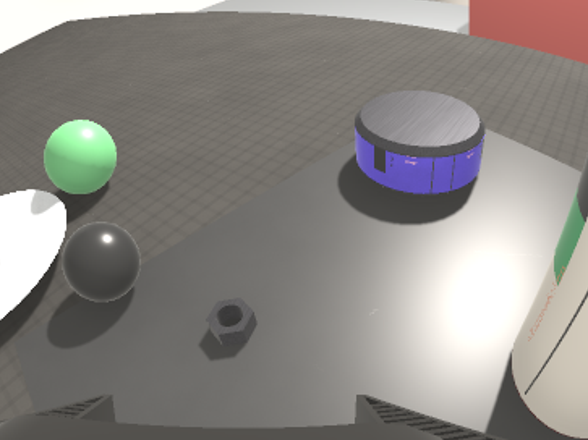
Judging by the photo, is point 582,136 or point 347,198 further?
point 582,136

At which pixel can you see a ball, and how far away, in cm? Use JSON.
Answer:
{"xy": [101, 261], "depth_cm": 19.0}

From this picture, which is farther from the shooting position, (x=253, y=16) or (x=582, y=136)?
(x=253, y=16)

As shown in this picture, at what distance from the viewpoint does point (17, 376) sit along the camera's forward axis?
180 mm

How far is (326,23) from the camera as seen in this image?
57.0 centimetres

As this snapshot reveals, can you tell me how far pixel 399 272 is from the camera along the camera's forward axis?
210 millimetres

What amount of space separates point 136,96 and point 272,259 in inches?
12.56

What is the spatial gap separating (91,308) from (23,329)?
4.6 cm

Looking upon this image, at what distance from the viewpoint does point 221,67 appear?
1.561ft

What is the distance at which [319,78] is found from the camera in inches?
16.12

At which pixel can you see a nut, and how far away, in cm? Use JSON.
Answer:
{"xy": [232, 313], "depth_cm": 19.7}

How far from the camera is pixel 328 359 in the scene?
177 mm

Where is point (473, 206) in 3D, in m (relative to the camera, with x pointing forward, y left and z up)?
(0.241, -0.107, 0.009)

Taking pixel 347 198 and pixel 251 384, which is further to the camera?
pixel 347 198

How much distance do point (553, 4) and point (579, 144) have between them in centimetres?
249.5

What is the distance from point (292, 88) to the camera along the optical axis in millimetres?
398

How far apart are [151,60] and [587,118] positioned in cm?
53.3

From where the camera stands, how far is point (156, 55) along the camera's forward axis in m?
0.56

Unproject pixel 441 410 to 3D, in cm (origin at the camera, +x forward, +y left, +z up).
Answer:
(15.2, -6.0, -7.4)
